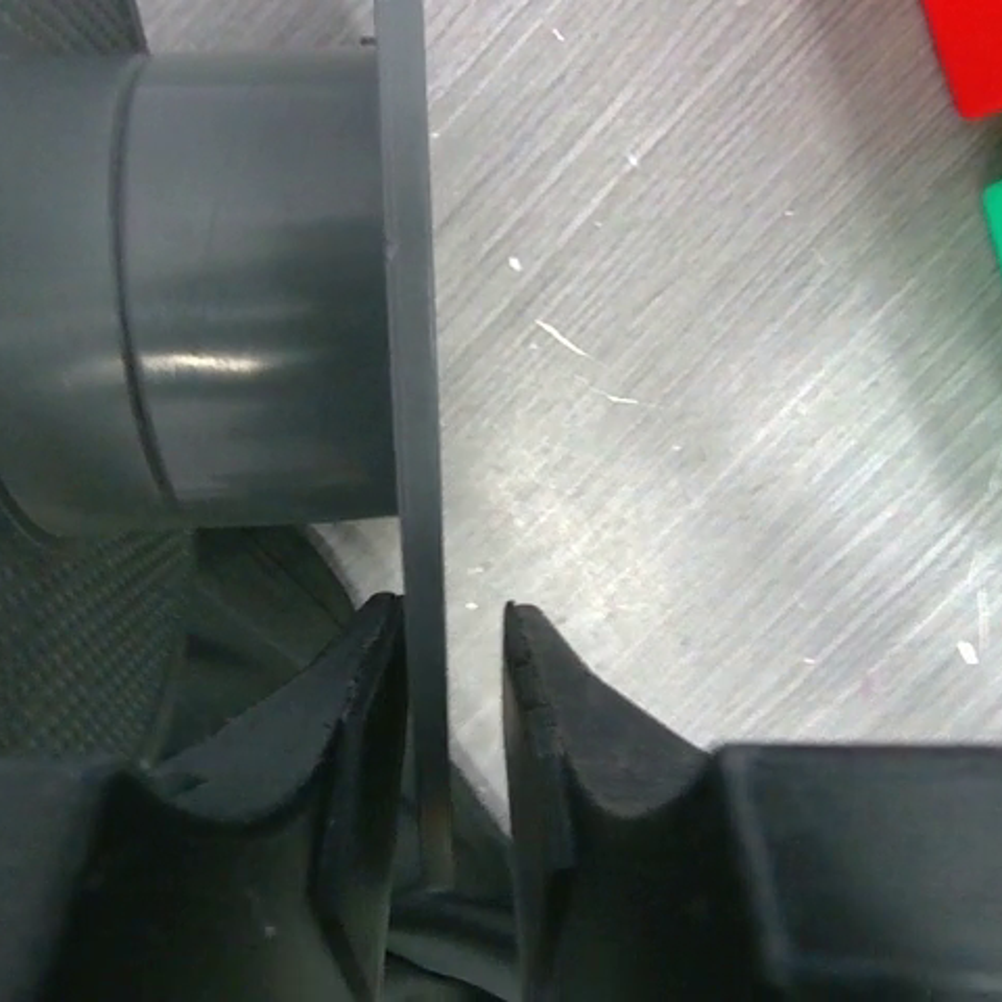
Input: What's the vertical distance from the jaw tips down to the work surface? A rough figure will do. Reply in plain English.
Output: The fingertips are 13 centimetres off the work surface.
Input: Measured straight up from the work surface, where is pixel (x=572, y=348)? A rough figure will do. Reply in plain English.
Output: Measured up from the work surface, pixel (x=572, y=348) is at 0 centimetres.
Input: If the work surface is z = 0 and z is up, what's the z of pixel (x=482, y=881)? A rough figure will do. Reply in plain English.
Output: Relative to the work surface, the height of pixel (x=482, y=881) is 3 centimetres.
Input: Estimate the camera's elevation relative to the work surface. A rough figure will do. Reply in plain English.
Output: The lens's height over the work surface is 27 centimetres.
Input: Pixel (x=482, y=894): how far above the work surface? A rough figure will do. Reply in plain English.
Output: Relative to the work surface, the height of pixel (x=482, y=894) is 3 centimetres.
